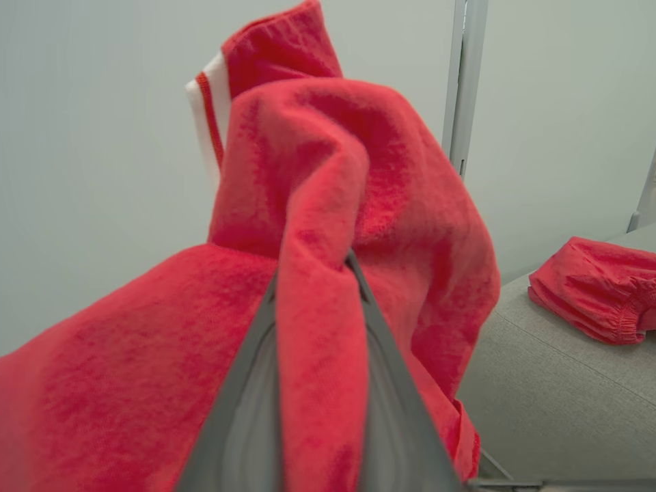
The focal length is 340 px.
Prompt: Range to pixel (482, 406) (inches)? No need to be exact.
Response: 20 inches

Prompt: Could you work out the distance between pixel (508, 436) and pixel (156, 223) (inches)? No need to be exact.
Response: 24 inches

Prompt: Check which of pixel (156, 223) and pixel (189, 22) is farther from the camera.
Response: Pixel (156, 223)

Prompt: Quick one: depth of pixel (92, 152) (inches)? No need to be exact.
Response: 16 inches

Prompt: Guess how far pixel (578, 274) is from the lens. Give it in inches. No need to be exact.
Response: 17 inches

